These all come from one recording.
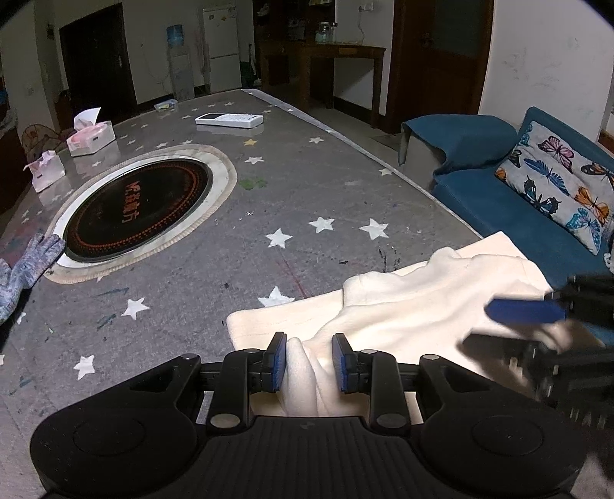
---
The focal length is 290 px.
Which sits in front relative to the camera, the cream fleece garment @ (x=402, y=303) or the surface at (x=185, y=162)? the cream fleece garment @ (x=402, y=303)
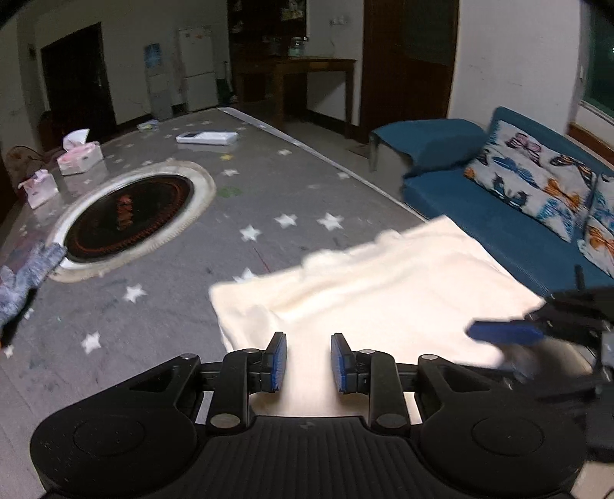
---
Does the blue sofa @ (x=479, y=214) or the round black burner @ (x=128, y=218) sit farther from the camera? the blue sofa
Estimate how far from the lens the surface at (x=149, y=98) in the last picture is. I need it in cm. 340.4 centimeters
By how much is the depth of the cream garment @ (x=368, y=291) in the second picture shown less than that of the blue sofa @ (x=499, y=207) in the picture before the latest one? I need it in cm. 64.0 centimeters
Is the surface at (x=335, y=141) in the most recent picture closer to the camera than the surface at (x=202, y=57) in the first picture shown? yes
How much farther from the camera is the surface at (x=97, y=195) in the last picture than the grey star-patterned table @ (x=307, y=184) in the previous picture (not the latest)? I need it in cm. 9.5 centimeters
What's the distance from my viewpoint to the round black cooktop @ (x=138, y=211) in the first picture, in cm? 31.4 centimeters
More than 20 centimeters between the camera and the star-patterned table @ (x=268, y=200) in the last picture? yes
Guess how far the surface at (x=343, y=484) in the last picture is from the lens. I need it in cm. 4.2 centimeters
